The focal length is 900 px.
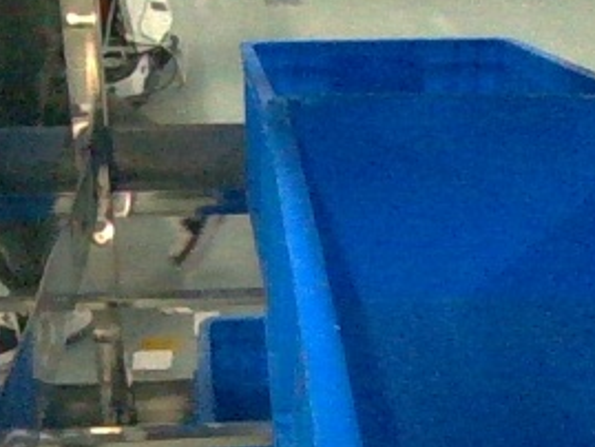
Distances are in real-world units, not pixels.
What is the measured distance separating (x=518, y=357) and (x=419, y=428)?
0.108m

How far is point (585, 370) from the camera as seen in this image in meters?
0.607

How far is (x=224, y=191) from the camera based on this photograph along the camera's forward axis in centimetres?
104.0

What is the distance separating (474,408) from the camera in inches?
22.33

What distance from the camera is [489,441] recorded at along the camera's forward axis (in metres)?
0.541

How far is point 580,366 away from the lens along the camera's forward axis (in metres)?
0.609

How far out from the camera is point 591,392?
23.01 inches

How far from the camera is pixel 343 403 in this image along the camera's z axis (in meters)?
0.290

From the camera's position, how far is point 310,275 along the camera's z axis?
36.9 centimetres

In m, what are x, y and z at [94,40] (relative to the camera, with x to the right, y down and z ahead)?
(-0.218, -0.196, 0.949)

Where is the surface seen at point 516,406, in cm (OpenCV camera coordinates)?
(13.6, 11.5, 57.1)

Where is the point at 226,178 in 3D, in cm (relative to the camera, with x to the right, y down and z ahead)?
(-8.3, -5.3, 104.2)

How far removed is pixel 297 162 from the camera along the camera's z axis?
49.7 centimetres
